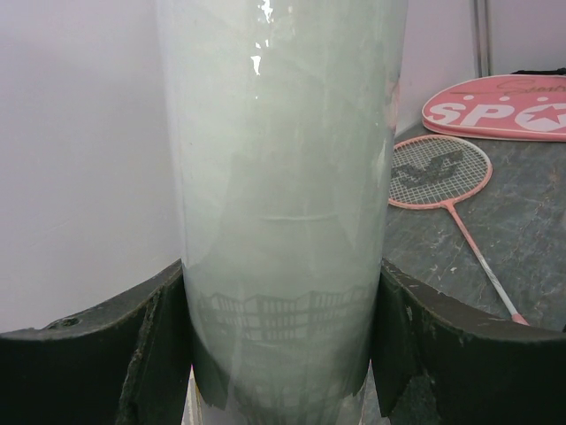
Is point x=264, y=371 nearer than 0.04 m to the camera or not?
No.
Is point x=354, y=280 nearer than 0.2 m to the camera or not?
Yes.
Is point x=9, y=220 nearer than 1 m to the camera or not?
Yes.
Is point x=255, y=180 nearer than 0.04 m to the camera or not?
No.
